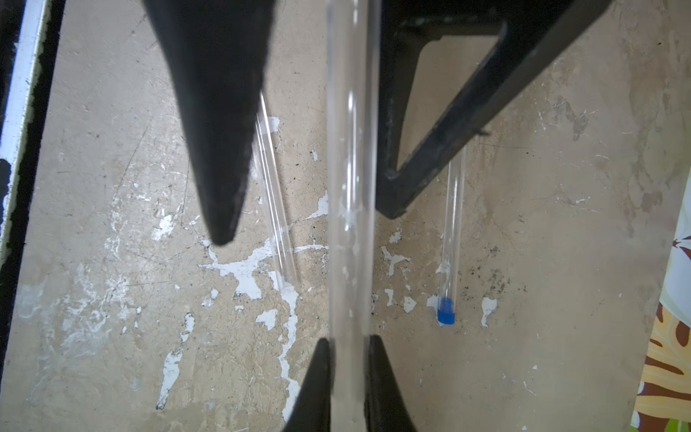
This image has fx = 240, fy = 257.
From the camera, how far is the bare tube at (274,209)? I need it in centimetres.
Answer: About 18.9 cm.
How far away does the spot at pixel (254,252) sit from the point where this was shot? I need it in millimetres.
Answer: About 187 mm from the camera.
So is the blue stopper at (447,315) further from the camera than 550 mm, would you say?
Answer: No.
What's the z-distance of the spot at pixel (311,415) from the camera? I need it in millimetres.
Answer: Its depth is about 60 mm.
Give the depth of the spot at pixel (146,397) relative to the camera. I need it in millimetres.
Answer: The spot at pixel (146,397) sits about 174 mm away.
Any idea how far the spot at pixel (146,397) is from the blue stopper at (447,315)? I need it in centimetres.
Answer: Around 24.8 cm, point to point.
